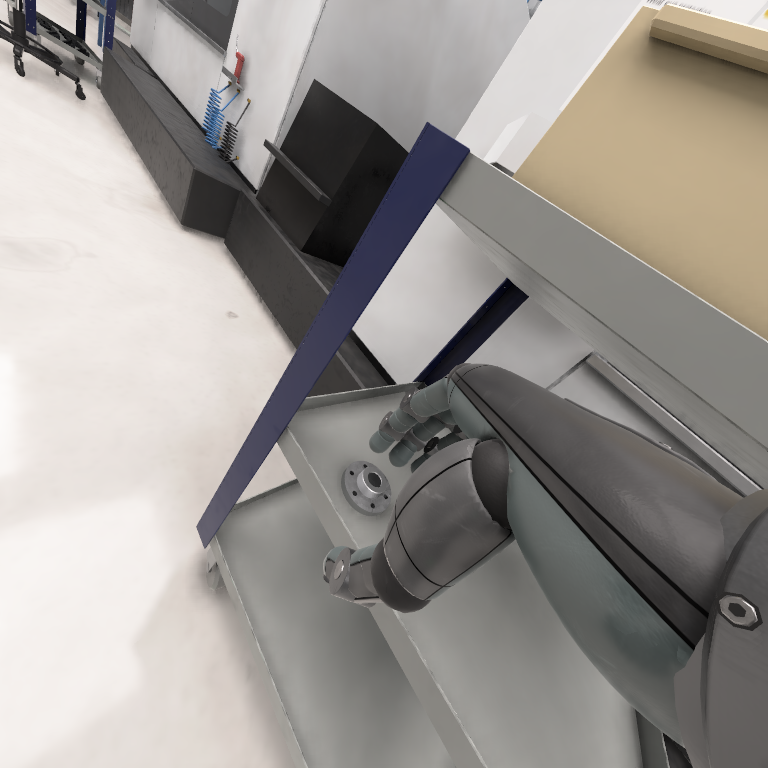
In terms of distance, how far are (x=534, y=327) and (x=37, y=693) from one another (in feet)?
3.624

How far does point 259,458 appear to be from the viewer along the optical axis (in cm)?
40.0

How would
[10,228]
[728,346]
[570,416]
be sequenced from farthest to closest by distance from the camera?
1. [10,228]
2. [728,346]
3. [570,416]

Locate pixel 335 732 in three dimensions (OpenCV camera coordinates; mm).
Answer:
(-80, 575, 459)

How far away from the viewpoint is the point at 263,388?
109.1 centimetres

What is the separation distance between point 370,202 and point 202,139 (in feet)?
4.759

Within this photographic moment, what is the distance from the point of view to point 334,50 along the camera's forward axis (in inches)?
53.88

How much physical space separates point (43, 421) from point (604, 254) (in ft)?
3.384

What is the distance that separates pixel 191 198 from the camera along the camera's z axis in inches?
58.49

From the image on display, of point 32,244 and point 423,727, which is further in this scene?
point 32,244

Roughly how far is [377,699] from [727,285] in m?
0.768

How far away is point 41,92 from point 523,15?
3.050 metres

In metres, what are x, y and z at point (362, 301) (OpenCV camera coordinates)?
(-0.021, -0.079, 0.268)

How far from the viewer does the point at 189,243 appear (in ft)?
4.944

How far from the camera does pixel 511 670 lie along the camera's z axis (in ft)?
1.121

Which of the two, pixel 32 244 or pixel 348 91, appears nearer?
pixel 32 244

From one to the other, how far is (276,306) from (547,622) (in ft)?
4.865

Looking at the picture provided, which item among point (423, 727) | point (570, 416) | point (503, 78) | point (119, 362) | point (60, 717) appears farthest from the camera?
point (119, 362)

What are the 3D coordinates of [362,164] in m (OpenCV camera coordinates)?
(-0.094, -0.959, 1.216)

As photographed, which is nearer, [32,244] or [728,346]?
[728,346]

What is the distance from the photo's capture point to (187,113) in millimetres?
2059

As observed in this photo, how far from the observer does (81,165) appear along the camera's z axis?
4.673 feet

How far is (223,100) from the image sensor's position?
1.743 meters
